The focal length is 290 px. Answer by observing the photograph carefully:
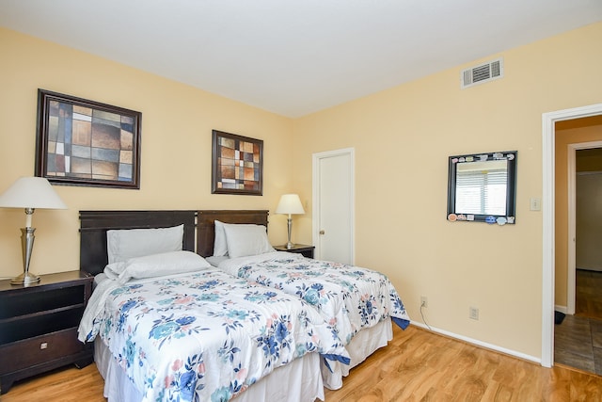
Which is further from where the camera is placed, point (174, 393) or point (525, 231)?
point (525, 231)

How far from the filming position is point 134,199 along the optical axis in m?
2.92

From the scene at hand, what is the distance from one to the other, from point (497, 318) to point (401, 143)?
1930mm

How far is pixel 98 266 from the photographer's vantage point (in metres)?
2.65

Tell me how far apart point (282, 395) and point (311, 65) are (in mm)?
2742

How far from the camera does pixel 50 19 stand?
2180 mm

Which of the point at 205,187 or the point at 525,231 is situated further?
the point at 205,187

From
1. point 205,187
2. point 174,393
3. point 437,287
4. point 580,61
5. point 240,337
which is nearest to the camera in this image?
point 174,393

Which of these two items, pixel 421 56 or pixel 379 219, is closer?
pixel 421 56

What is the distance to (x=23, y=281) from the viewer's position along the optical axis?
206 centimetres

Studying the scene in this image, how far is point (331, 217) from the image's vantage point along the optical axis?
407 cm

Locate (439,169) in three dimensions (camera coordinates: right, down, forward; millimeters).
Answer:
(1418, -317, 2965)

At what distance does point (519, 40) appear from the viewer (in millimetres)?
2404

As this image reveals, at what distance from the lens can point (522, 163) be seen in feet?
8.13

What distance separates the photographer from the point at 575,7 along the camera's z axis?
2004 millimetres

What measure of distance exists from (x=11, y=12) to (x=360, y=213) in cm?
357

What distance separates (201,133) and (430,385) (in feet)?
10.8

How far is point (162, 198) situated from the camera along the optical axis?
312 cm

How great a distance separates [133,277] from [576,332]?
4218 millimetres

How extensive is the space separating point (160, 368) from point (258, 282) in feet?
3.99

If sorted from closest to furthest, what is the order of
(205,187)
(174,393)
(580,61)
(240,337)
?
1. (174,393)
2. (240,337)
3. (580,61)
4. (205,187)

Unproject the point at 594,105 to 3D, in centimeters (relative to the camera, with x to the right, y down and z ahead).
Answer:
(219, -71, 216)

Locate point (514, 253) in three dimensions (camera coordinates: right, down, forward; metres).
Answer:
(1.85, 0.46, 2.51)
